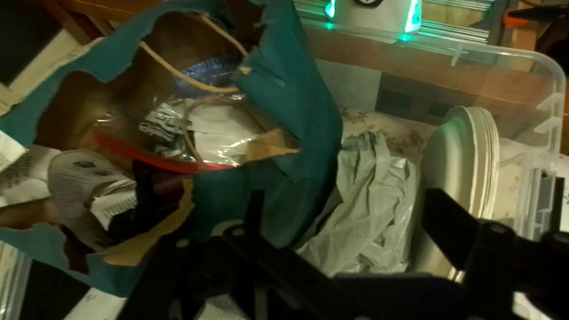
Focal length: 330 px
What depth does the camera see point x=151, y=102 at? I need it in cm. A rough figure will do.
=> Point x=151, y=102 sits about 39 centimetres away.
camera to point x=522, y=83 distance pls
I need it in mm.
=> 379 millimetres.
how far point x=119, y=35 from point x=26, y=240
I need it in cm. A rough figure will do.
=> Estimated: 19 centimetres.
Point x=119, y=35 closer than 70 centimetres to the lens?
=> yep
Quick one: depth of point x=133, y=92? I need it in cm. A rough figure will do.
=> Approximately 39 centimetres.
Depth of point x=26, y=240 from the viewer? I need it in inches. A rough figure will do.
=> Looks like 11 inches.
